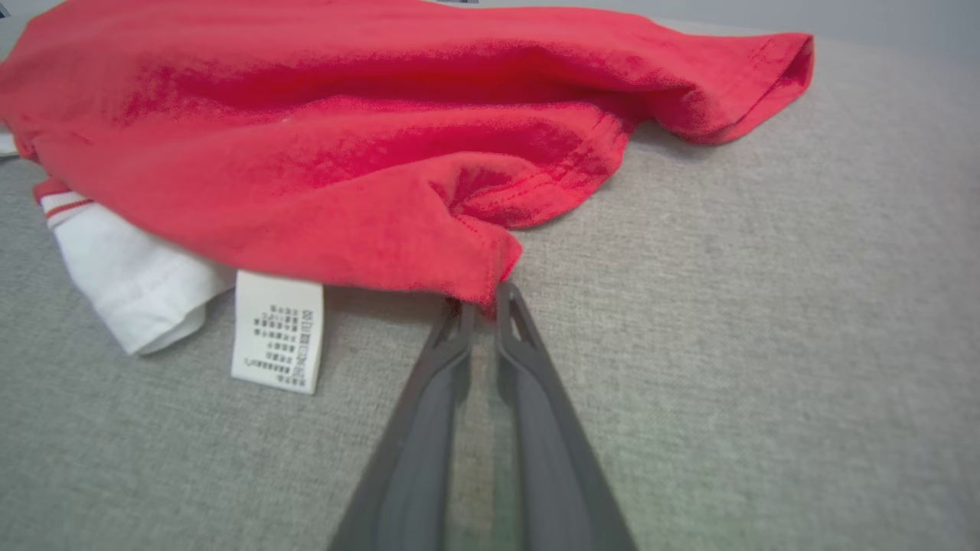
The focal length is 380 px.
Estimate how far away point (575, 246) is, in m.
0.12
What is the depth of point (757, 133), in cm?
16.8
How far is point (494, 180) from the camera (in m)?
0.13
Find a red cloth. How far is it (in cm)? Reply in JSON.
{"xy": [328, 138], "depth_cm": 11.8}
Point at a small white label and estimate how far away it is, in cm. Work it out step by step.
Position in the image: (277, 301)
Opposite edges: (272, 386), (282, 277)
Apparent span = √((282 - 272)² + (386 - 277)²) = 109 px
Actual span ≈ 2.9 cm
Distance = focal length × actual span / apparent span = 380 × 2.9 / 109 = 10.1 cm
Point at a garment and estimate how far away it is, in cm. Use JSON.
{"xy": [148, 284], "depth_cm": 10.1}
